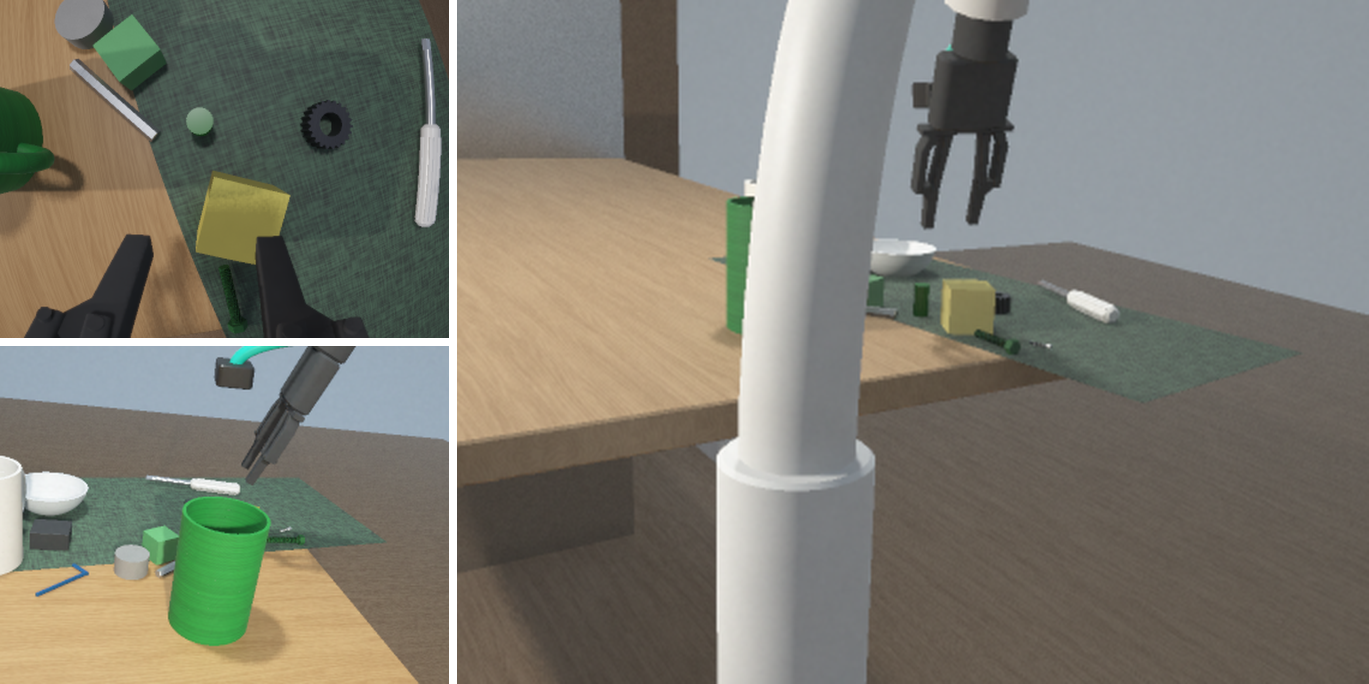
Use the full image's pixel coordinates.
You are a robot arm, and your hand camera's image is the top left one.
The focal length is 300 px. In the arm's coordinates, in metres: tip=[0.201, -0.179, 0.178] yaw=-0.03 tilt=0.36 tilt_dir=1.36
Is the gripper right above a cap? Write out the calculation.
Cap: pixel (199, 122)
Going straight down, the gripper lands at: (205, 199)
Offset right in the picture ≈ -0.002 m
Offset up in the picture ≈ 0.048 m
Picture right, in the arm's axes = (cos(yaw), sin(yaw)) = (cos(-0.03), sin(-0.03)) = (1.000, -0.030)
Picture up, in the arm's axes = (-sin(yaw), cos(yaw)) = (0.030, 1.000)
Move = offset right × picture right + offset up × picture up = -0.002 × (1.000, -0.030) + 0.048 × (0.030, 1.000) = (-0.001, 0.048) m
New position = tip + move = (0.201, -0.179) + (-0.001, 0.048) = (0.200, -0.131) m
Distance to move = √((-0.001)² + 0.048²) = 0.048 m
Lined up (within 0.02 m)? 0.048 ≥ 0.02, so no
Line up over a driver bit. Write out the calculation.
Driver bit: pixel (114, 100)
Going straight down, the gripper lands at: (205, 199)
Offset right in the picture ≈ -0.058 m
Offset up in the picture ≈ 0.064 m
Picture right, in the arm's axes = (cos(yaw), sin(yaw)) = (cos(-0.03), sin(-0.03)) = (1.000, -0.030)
Picture up, in the arm's axes = (-sin(yaw), cos(yaw)) = (0.030, 1.000)
Move = offset right × picture right + offset up × picture up = -0.058 × (1.000, -0.030) + 0.064 × (0.030, 1.000) = (-0.056, 0.066) m
New position = tip + move = (0.201, -0.179) + (-0.056, 0.066) = (0.145, -0.113) m
Distance to move = √((-0.056)² + 0.066²) = 0.087 m
Lined up before the move (within 0.02 m)? 0.087 ≥ 0.02, so no
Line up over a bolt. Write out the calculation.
Bolt: pixel (234, 308)
Going straight down, the gripper lands at: (205, 199)
Offset right in the picture ≈ 0.019 m
Offset up in the picture ≈ -0.077 m
Picture right, in the arm's axes = (cos(yaw), sin(yaw)) = (cos(-0.03), sin(-0.03)) = (1.000, -0.030)
Picture up, in the arm's axes = (-sin(yaw), cos(yaw)) = (0.030, 1.000)
Move = offset right × picture right + offset up × picture up = 0.019 × (1.000, -0.030) + (-0.077) × (0.030, 1.000) = (0.017, -0.078) m
New position = tip + move = (0.201, -0.179) + (0.017, -0.078) = (0.218, -0.257) m
Distance to move = √(0.017² + (-0.078)²) = 0.080 m
Lined up before the move (within 0.02 m)? 0.080 ≥ 0.02, so no
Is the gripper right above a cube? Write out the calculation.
Cube: pixel (239, 217)
Going straight down, the gripper lands at: (205, 199)
Offset right in the picture ≈ 0.018 m
Offset up in the picture ≈ -0.003 m
Picture right, in the arm's axes = (cos(yaw), sin(yaw)) = (cos(-0.03), sin(-0.03)) = (1.000, -0.030)
Picture up, in the arm's axes = (-sin(yaw), cos(yaw)) = (0.030, 1.000)
Move = offset right × picture right + offset up × picture up = 0.018 × (1.000, -0.030) + (-0.003) × (0.030, 1.000) = (0.018, -0.004) m
New position = tip + move = (0.201, -0.179) + (0.018, -0.004) = (0.219, -0.183) m
Distance to move = √(0.018² + (-0.004)²) = 0.018 m
Lined up (within 0.02 m)? 0.018 < 0.02, so yes
